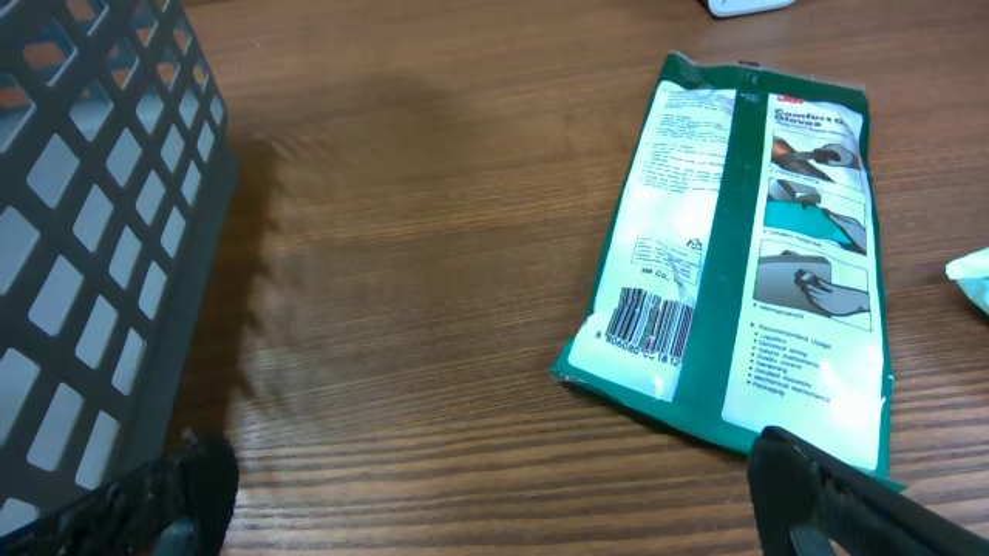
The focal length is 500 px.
(1) Figure out the distance from the fingertips to the large green packet @ (x=730, y=340). Give it in millimeters. Tell me briefly.
Solution: From the end effector fingertips to the large green packet @ (x=730, y=340) it is 169 millimeters.
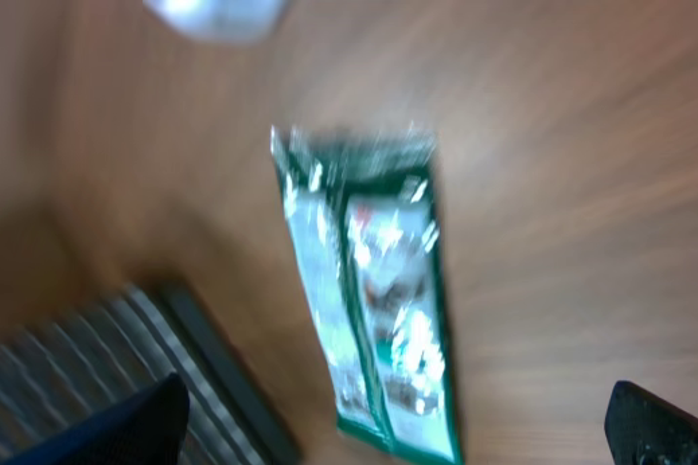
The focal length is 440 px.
(2) Figure out the distance from the fingertips to the large green packet @ (x=354, y=180). Give it in millimeters. Tell me briefly.
Solution: From the end effector fingertips to the large green packet @ (x=354, y=180) it is 217 millimeters.
